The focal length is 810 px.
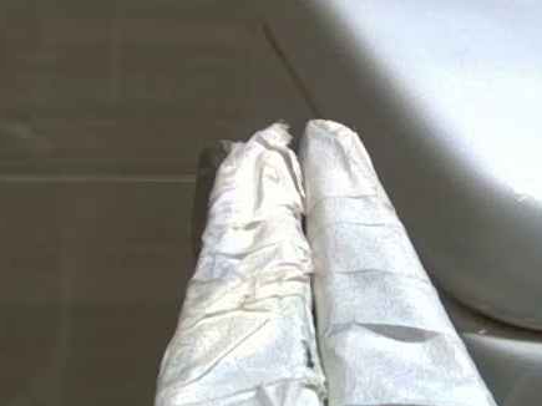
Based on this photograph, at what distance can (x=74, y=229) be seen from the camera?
0.43 metres

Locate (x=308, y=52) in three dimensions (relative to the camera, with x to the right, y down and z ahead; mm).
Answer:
(10, -42, 230)

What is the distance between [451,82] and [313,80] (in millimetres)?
51

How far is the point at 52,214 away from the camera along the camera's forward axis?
42.0 cm

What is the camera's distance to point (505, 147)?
0.17 meters

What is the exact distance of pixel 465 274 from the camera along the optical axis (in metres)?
0.16

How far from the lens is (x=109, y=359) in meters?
0.49

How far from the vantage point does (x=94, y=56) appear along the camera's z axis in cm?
37.6

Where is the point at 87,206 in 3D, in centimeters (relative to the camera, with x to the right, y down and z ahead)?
(-9.7, 0.2, 42.1)

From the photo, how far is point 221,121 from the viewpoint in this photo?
1.348 feet

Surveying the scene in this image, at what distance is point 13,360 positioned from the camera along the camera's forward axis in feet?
1.56

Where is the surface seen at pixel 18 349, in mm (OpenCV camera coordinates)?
(-150, 87, 470)

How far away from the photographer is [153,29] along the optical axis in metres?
0.37

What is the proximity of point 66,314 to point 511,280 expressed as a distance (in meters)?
0.35

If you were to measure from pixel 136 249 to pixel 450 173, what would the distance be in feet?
1.00

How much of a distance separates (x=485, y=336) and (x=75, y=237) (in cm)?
30.5
